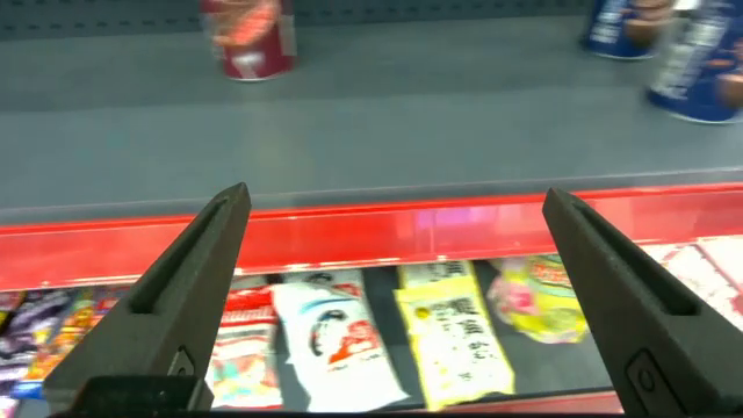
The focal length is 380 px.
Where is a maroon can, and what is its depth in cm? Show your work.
Pixel: (249, 24)
Edge pixels: (210, 40), (294, 40)
Size in pixels = 294 - 210 = 84 px
Physical size ≈ 7.2 cm
Depth = focal length · physical size / size in pixels = 380 · 7.2 / 84 = 32.6 cm
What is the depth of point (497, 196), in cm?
23.1
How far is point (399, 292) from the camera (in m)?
0.63
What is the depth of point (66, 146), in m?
0.27
